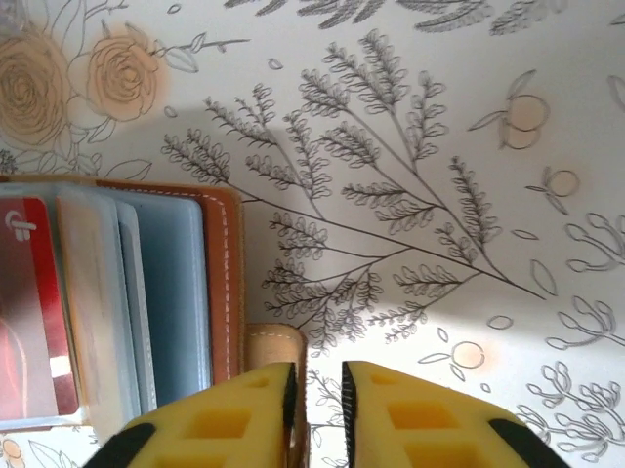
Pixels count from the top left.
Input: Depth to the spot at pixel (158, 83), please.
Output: 12.0 cm.
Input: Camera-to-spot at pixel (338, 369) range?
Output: 12.5 cm.
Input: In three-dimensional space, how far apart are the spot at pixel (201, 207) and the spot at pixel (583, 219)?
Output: 9.8 cm.
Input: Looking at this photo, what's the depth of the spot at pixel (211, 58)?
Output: 11.3 cm.
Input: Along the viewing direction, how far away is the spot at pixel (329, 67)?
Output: 10.6 cm.
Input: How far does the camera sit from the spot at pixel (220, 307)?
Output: 10.0 cm.
